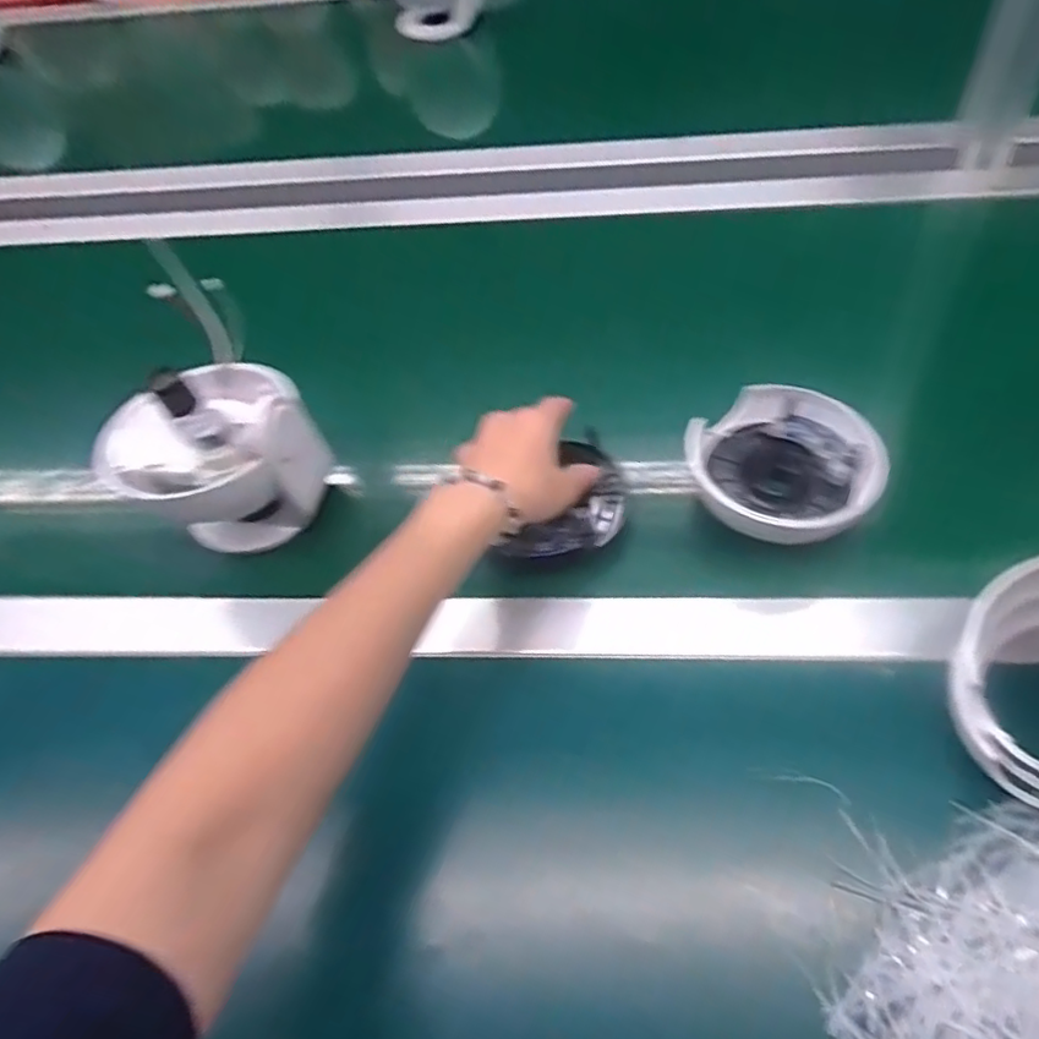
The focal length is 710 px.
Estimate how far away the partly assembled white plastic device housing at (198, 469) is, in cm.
46.5
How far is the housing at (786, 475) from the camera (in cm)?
46.3
